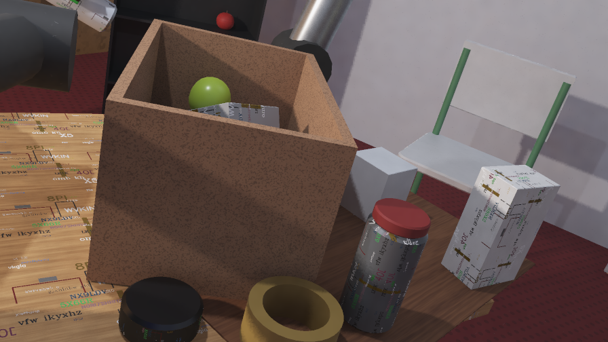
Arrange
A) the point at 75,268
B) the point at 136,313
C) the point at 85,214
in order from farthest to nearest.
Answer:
the point at 85,214 → the point at 75,268 → the point at 136,313

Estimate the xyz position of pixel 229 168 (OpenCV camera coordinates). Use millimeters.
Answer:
(-79, -3, 600)

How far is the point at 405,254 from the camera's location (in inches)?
24.78

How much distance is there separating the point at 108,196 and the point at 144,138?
78mm

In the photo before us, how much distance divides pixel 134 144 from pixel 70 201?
0.260 meters

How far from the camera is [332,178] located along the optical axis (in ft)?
2.030

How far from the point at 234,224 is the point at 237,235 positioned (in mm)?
15

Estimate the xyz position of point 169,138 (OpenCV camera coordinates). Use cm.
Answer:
(-13.6, -3.4, 57.7)

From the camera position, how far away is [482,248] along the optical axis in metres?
0.809

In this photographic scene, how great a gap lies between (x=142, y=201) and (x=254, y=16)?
2.064 metres

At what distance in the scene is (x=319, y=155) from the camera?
604 millimetres

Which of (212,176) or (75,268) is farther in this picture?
(75,268)

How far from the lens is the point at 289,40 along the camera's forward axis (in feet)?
3.435

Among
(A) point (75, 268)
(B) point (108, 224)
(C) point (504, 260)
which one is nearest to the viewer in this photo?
(B) point (108, 224)

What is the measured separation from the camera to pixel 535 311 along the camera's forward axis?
2174 mm

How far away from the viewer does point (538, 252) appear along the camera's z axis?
8.638ft

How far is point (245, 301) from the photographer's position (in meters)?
0.679

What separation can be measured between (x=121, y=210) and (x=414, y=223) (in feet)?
1.050

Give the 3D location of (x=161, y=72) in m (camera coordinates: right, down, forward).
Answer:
(-0.230, -0.159, 0.915)

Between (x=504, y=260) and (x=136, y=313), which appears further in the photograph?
(x=504, y=260)

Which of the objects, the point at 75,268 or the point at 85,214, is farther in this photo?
the point at 85,214

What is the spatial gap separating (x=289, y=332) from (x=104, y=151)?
10.37 inches

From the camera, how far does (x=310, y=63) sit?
88.3cm
